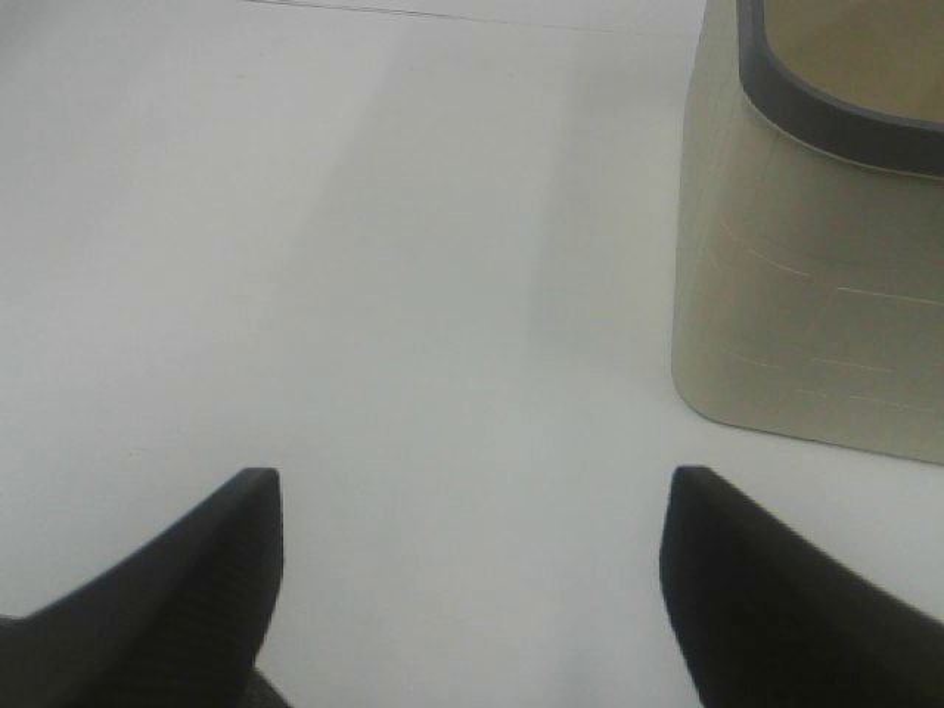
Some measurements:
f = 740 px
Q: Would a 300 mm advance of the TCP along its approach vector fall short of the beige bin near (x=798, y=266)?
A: Nope.
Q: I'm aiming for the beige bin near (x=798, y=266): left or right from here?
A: It's right for the beige bin near (x=798, y=266).
